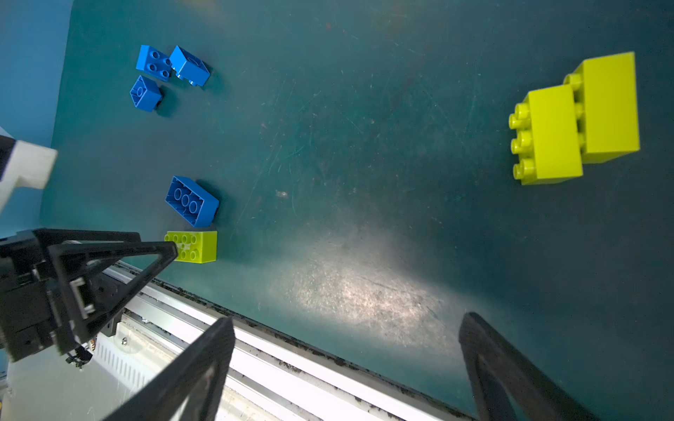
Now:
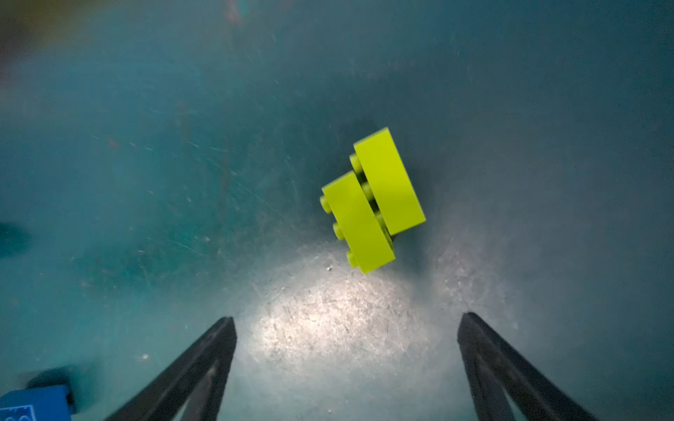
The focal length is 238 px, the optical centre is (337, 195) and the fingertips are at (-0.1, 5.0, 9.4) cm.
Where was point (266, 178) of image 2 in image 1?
[449, 87]
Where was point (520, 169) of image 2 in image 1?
out of view
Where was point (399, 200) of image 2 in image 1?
[615, 126]
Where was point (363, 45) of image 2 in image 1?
out of view
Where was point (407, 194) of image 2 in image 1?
[627, 121]
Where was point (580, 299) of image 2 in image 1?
out of view
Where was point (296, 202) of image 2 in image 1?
[469, 116]
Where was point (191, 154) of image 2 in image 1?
[389, 50]
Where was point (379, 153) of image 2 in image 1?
[611, 74]
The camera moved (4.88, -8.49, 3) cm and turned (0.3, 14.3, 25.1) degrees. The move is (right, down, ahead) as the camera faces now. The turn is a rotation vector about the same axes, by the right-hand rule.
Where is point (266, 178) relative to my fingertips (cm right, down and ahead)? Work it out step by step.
Same point in image 1: (449, 87)
Lens distortion: small
Without the rotation = (449, 87) rotated by (-0.3, -14.3, -25.1) degrees = (333, 72)
Shift in y = 72 - 178 = -106 px
Pixels from centre = 72 - 195 = -123 px
Depth = (focal length * move down - pixels from centre * move ahead) / shift = (238 * (-8.49) - (-123) * 3) / (-106) = (-2020.62 - (-369)) / (-106) = -1651.62 / (-106) = 15.6 cm
Right of the camera = (x - centre x) * depth / focal length = (266 - 337) * 15.6 / 238 = -4.7 cm
Down from the camera = (y - centre y) * depth / focal length = (178 - 195) * 15.6 / 238 = -1.1 cm
Offset = (right, down, depth) - fingertips = (-4.7, -1.1, 15.6) - (-0.1, 5.0, 9.4) = (-4.6, -6.1, 6.2) cm
Is that point where the fingertips would close? no
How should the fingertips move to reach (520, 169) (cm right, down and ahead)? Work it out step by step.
Same point in image 1: out of view, so can't triangulate
Estimated depth ≈ 13.7 cm
Right of the camera = (x - centre x) * depth / focal length = (520 - 337) * 13.7 / 238 = 10.5 cm
Down from the camera = (y - centre y) * depth / focal length = (169 - 195) * 13.7 / 238 = -1.5 cm
Offset = (right, down, depth) - fingertips = (10.5, -1.5, 13.7) - (-0.1, 5.0, 9.4) = (10.6, -6.5, 4.3) cm
Is that point where the fingertips would close? no
